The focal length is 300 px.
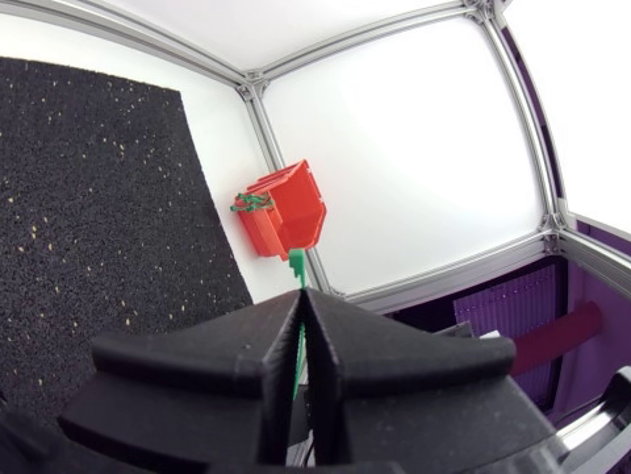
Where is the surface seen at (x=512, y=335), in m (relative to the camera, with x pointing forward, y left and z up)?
(2.474, -2.025, -1.043)

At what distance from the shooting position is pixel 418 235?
81.6cm

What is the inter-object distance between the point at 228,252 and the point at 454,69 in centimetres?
75.0

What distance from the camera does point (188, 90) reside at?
503 millimetres

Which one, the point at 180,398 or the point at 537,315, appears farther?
the point at 537,315

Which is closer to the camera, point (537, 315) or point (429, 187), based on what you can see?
point (429, 187)

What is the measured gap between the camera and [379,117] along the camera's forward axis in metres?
0.754

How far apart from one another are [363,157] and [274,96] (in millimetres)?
314

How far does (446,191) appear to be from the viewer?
770 millimetres

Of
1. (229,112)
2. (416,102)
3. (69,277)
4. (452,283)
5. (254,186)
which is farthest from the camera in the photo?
(452,283)

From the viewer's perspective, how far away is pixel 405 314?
6.641ft

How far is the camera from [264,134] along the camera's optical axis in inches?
31.30

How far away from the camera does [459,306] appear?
2.559m

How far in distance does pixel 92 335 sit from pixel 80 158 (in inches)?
7.16

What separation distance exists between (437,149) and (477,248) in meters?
0.313

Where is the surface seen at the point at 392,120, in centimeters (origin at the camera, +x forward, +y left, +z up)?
(74.9, -21.3, 31.3)

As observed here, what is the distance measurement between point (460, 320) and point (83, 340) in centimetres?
299.4

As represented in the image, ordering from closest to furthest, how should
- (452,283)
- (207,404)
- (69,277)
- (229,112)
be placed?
(207,404) → (69,277) → (229,112) → (452,283)

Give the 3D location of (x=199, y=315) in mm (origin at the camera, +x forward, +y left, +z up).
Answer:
(367, 153, -106)

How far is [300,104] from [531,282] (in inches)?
109.62

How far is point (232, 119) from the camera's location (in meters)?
0.665

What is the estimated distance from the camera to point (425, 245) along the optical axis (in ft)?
2.691

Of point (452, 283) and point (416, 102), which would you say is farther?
point (452, 283)
